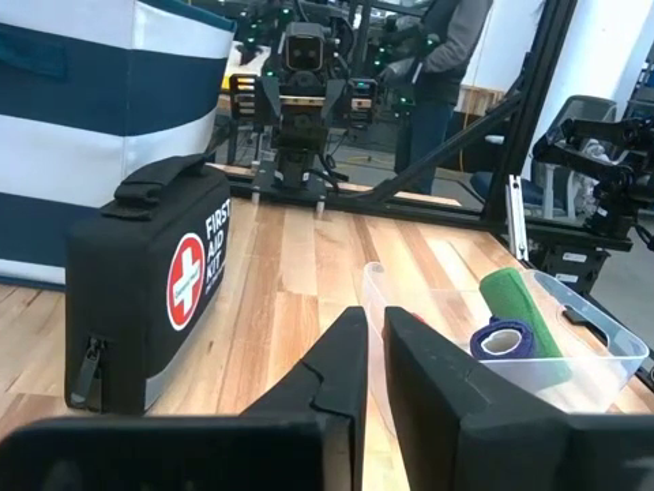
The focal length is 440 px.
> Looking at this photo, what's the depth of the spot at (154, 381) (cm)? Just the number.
29.1
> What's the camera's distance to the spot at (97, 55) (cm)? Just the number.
32.5
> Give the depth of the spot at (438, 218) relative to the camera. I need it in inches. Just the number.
31.4
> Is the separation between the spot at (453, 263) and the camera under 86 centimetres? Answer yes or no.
yes
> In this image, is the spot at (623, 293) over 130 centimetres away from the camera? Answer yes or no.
yes
